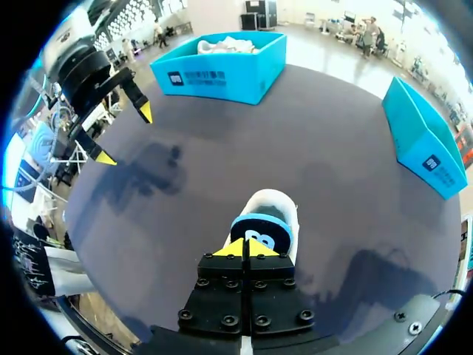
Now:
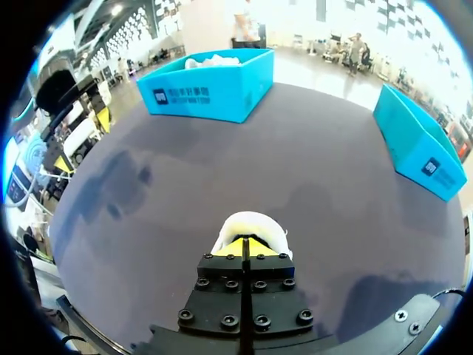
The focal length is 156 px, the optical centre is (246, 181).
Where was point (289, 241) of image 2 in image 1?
[298, 215]
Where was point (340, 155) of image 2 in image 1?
[347, 141]
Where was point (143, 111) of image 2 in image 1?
[156, 91]
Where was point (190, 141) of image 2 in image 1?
[207, 122]
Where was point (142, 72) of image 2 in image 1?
[147, 51]
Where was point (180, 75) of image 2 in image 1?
[197, 60]
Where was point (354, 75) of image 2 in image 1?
[367, 58]
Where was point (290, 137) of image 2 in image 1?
[302, 121]
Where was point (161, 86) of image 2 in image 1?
[177, 69]
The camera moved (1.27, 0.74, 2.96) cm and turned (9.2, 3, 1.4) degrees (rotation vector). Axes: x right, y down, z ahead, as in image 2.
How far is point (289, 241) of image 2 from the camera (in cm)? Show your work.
In image 1: (298, 215)
Lens distortion: small
Without the rotation = (298, 215) rotated by (-9.2, -3, -1.4) degrees = (292, 240)
Disparity in x = 292 - 289 = 3 px, too small to triangulate
Depth ≈ 20.0 cm
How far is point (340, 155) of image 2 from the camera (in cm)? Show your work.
In image 1: (347, 141)
Lens distortion: too large to triangulate
Depth ≈ 28.4 cm
